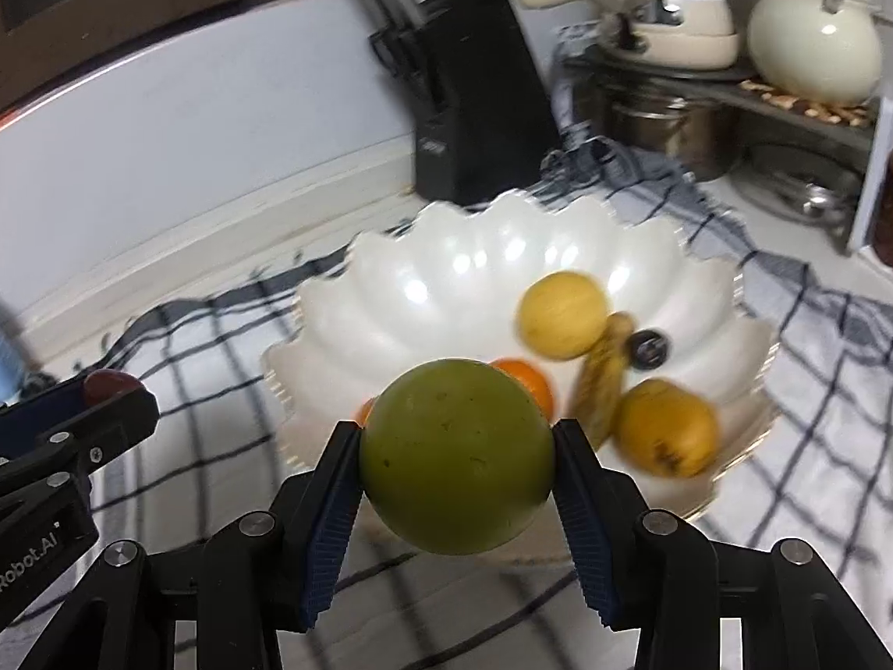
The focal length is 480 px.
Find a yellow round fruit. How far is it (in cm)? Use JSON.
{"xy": [564, 308], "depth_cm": 28.4}
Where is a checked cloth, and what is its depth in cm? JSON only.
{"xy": [516, 646], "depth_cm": 18.1}
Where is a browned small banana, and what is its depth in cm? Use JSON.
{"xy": [598, 386], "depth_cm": 25.2}
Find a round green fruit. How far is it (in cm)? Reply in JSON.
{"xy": [455, 456], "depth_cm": 9.3}
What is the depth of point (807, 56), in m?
0.328
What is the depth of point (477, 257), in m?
0.366
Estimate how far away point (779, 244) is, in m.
0.402
